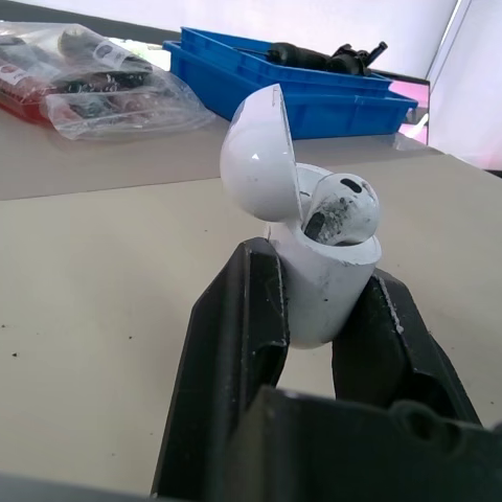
> How much jaw opening does the earbud at pixel (344, 213) require?
12 millimetres
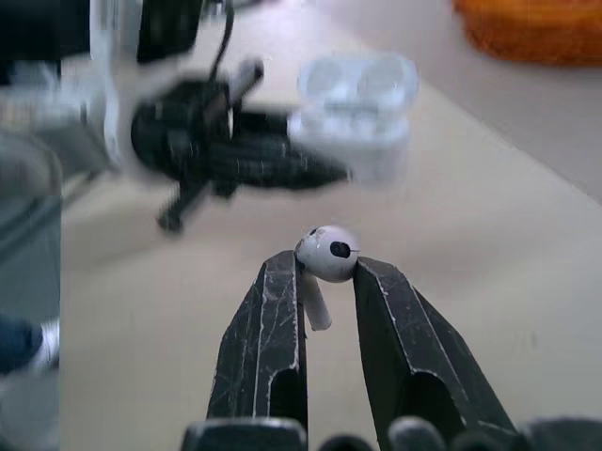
> How much jaw opening does the lid at pixel (379, 82) require?
21 millimetres
